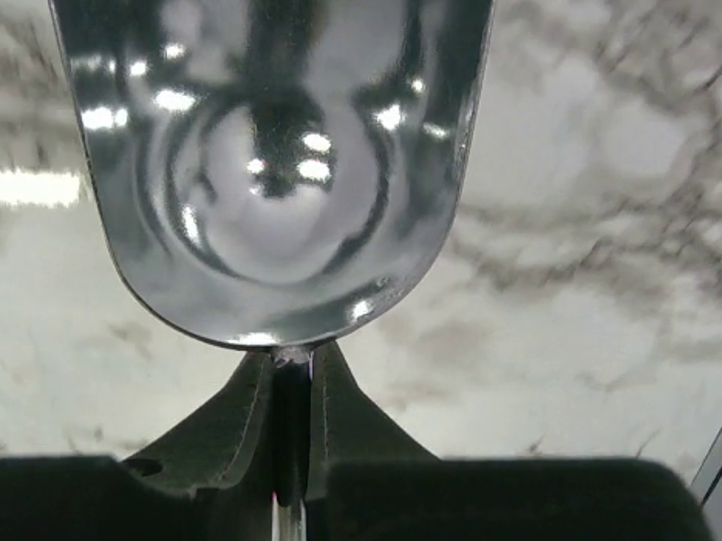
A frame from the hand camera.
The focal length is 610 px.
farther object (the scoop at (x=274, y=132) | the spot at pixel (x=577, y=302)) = the spot at pixel (x=577, y=302)
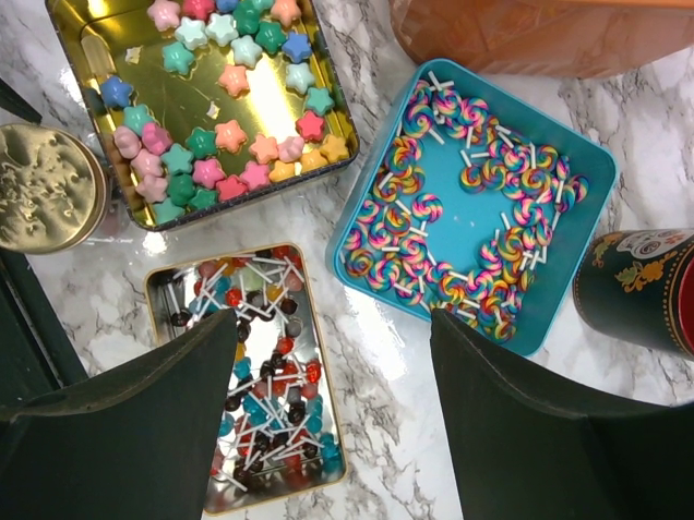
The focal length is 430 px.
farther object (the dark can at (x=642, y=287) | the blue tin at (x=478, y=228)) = the blue tin
